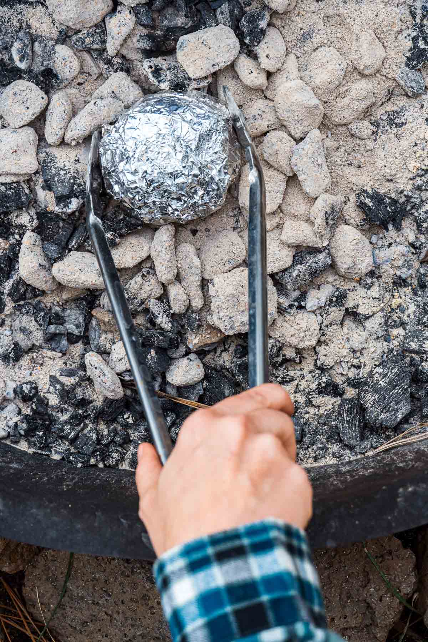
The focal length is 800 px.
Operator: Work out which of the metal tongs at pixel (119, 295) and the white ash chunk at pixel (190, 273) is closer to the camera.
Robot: The metal tongs is the nearer one.
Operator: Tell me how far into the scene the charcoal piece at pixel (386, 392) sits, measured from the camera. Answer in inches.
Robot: About 24 in.
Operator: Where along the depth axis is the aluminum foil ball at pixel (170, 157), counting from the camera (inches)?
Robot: Approximately 23 in.
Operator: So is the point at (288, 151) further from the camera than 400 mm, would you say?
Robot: yes
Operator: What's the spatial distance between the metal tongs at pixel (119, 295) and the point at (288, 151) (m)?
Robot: My estimate is 0.18 m.
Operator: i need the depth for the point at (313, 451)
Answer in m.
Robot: 0.61 m or so.
